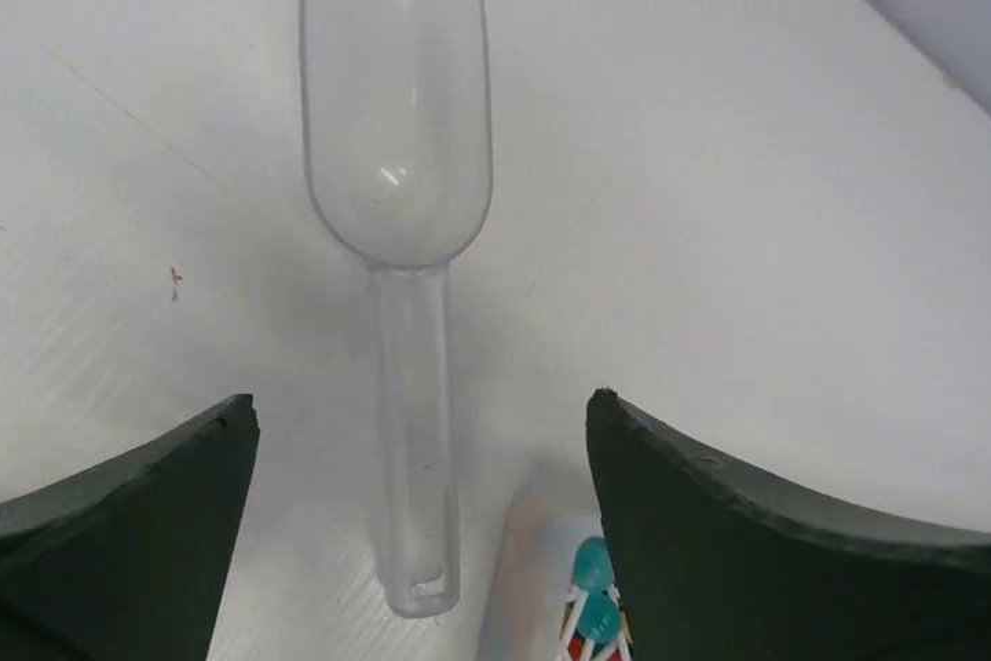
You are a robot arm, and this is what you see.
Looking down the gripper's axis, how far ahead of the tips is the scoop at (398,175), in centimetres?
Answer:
10.8 cm.
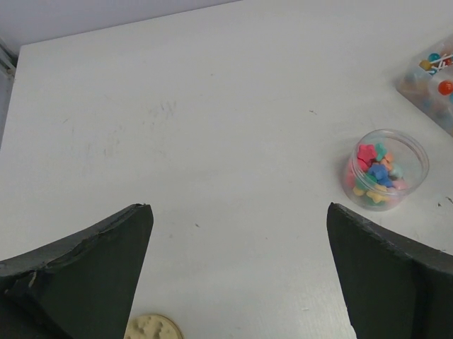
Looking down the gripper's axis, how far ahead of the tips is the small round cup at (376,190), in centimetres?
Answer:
12.2 cm.
